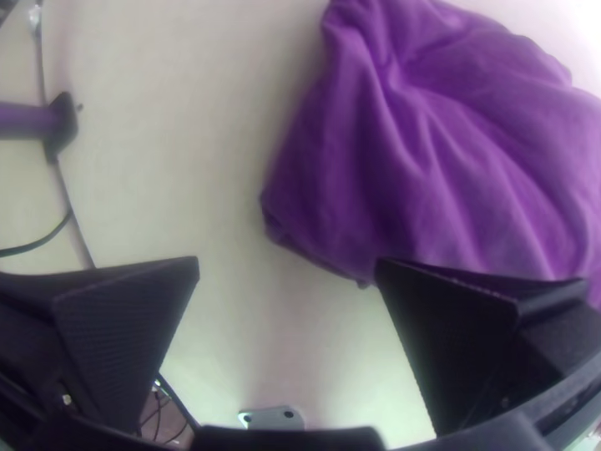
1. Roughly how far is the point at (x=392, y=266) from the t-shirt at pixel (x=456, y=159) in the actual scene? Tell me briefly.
About 4.7 cm apart.
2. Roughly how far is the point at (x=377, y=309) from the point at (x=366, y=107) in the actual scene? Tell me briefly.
Best guess: 13.4 cm.
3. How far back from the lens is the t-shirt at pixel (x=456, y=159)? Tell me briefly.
About 9.5 cm.
